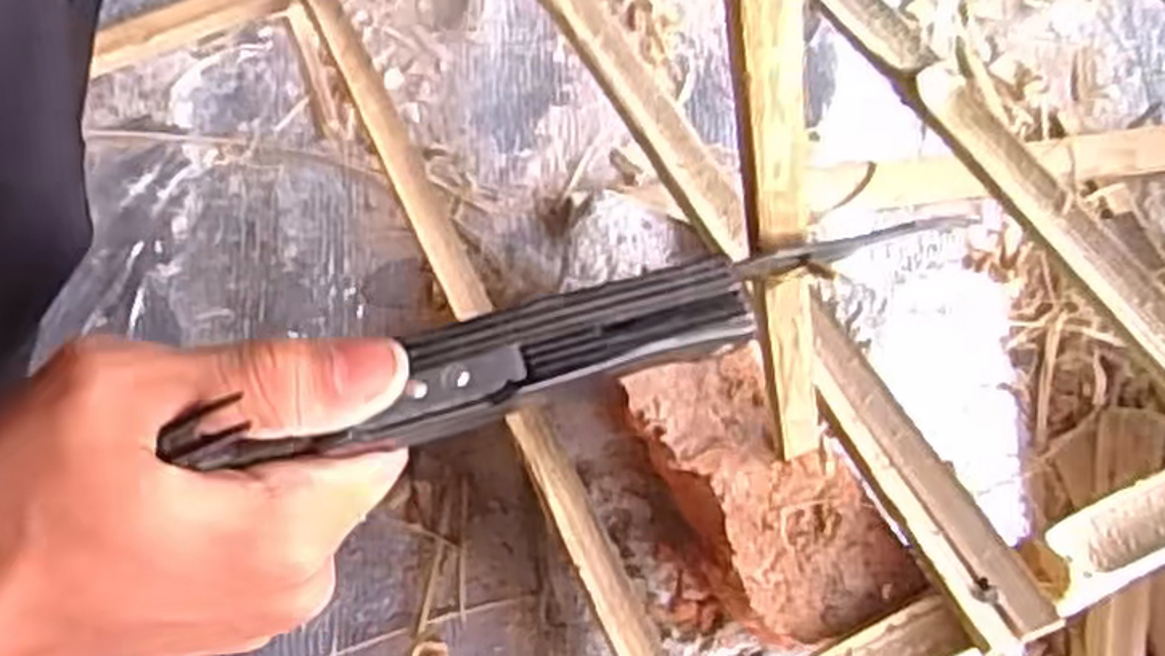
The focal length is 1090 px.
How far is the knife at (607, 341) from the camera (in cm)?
28.1
